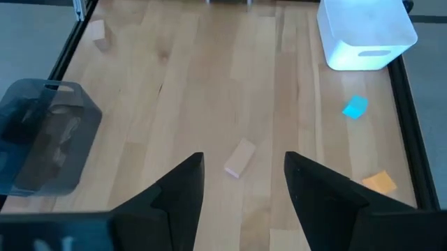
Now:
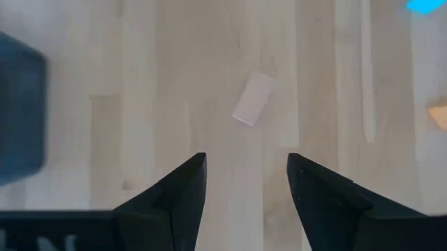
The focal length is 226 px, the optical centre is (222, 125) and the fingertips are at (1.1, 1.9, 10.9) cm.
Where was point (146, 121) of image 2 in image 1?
[161, 164]
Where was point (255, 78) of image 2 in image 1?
[243, 143]
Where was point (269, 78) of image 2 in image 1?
[253, 144]
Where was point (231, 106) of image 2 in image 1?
[224, 161]
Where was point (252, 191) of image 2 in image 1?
[232, 228]
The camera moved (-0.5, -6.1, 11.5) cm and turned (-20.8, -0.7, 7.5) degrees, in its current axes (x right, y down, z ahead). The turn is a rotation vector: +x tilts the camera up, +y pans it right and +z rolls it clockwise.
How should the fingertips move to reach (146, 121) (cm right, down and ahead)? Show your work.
Match in image 1: (161, 164)
Lens distortion: small
Without the rotation = (161, 164) rotated by (20.8, 0.7, -7.5) degrees = (164, 89)
Parallax in y = 89 − 121 = -32 px
Pixels from centre = 89 − 125 = -36 px
Depth = (focal length × move down − pixels from centre × move ahead) / parallax = (226 × (-6.1) − (-36) × 11.5) / (-32) = (-1378.6 − (-414)) / (-32) = -964.6 / (-32) = 30.1 cm
Right of the camera = (x − centre x) × depth / focal length = (146 − 222) × 30.1 / 226 = -10.1 cm
Down from the camera = (y − centre y) × depth / focal length = (121 − 125) × 30.1 / 226 = -0.5 cm
Offset = (right, down, depth) − fingertips = (-10.1, -0.5, 30.1) − (1.1, 1.9, 10.9) = (-11.2, -2.4, 19.2) cm
Would the fingertips close on that exact spot? no
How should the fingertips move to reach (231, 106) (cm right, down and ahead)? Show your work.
Match in image 1: (224, 161)
Lens distortion: small
Without the rotation = (224, 161) rotated by (20.8, 0.7, -7.5) degrees = (226, 77)
Parallax in y = 77 − 106 = -29 px
Pixels from centre = 77 − 125 = -48 px
Depth = (focal length × move down − pixels from centre × move ahead) / parallax = (226 × (-6.1) − (-48) × 11.5) / (-29) = (-1378.6 − (-552)) / (-29) = -826.6 / (-29) = 28.5 cm
Right of the camera = (x − centre x) × depth / focal length = (231 − 222) × 28.5 / 226 = 1.1 cm
Down from the camera = (y − centre y) × depth / focal length = (106 − 125) × 28.5 / 226 = -2.4 cm
Offset = (right, down, depth) − fingertips = (1.1, -2.4, 28.5) − (1.1, 1.9, 10.9) = (0.0, -4.3, 17.6) cm
Would the fingertips close on that exact spot? no
